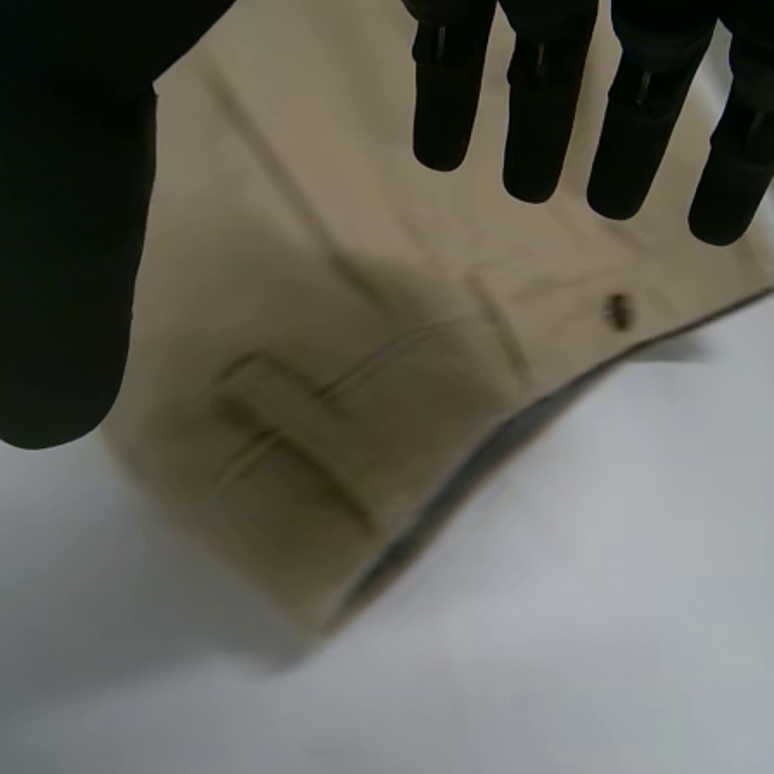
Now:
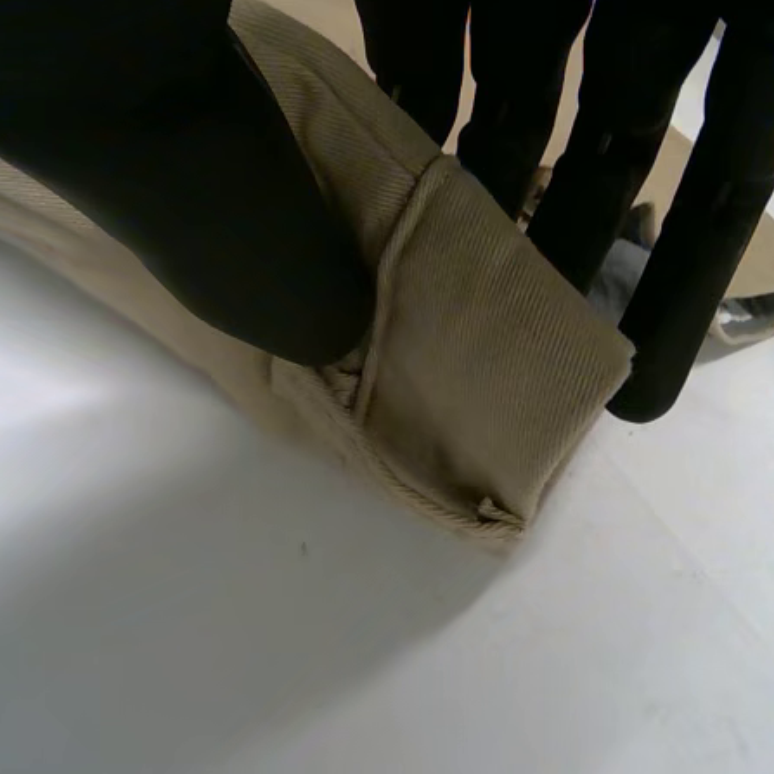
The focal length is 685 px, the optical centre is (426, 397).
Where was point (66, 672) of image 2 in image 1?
out of view
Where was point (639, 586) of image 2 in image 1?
[380, 648]
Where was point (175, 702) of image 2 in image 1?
out of view
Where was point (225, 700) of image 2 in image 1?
out of view
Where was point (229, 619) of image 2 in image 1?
[1, 514]
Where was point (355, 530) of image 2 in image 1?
[148, 494]
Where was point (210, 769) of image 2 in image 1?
out of view
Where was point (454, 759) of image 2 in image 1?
[120, 701]
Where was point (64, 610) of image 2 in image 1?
out of view
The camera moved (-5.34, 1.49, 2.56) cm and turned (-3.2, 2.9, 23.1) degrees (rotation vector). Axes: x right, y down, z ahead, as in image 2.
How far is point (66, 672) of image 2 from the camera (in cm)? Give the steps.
Same point in image 1: out of view, so can't triangulate
Depth: about 11.6 cm
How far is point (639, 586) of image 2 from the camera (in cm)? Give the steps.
Same point in image 1: (380, 648)
Lens distortion: small
Corrected for the turn = (380, 648) rotated by (3.2, -2.9, -23.1) degrees = (440, 611)
Parallax in x = 440 - 639 = -199 px
Pixels from centre = 440 - 426 = 14 px
Depth = (focal length * move right - pixels from centre * move ahead) / parallax = (685 * (-5.34) - 14 * 2.56) / (-199) = (-3657.9 - 35.84) / (-199) = -3693.74 / (-199) = 18.6 cm
